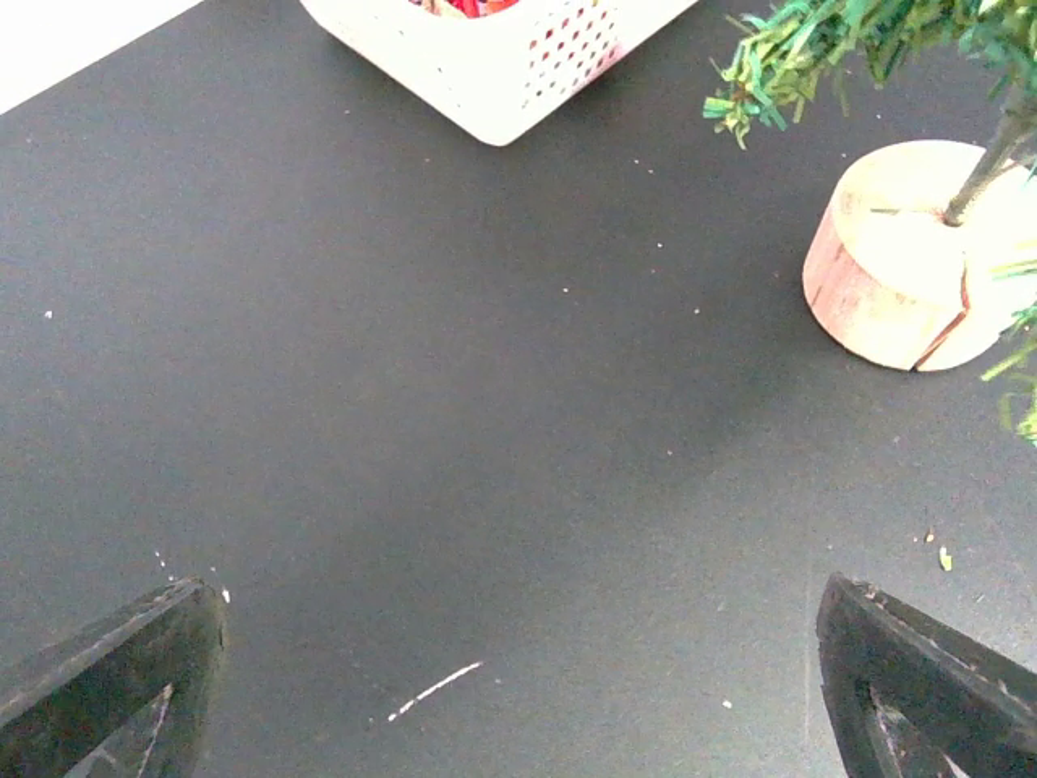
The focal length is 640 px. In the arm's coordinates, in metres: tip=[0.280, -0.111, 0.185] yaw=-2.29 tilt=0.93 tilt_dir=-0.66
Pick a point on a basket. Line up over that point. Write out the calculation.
Basket: at (498, 72)
Spot straight below the gripper: (561, 682)
Offset right in the image ≈ -0.024 m
Offset up in the image ≈ 0.272 m
Image right, in the arm's axes = (cos(yaw), sin(yaw)) = (cos(-2.29), sin(-2.29)) = (-0.659, -0.752)
Image up, in the arm's axes = (-sin(yaw), cos(yaw)) = (0.752, -0.659)
Move = offset right × image right + offset up × image up = -0.024 × (-0.659, -0.752) + 0.272 × (0.752, -0.659) = (0.220, -0.161) m
Goal = tip + move = (0.280, -0.111) + (0.220, -0.161) = (0.500, -0.272) m
Distance to move = √(0.220² + (-0.161)²) = 0.273 m
Lined up to begin with (within 0.02 m)? 0.273 ≥ 0.02, so no
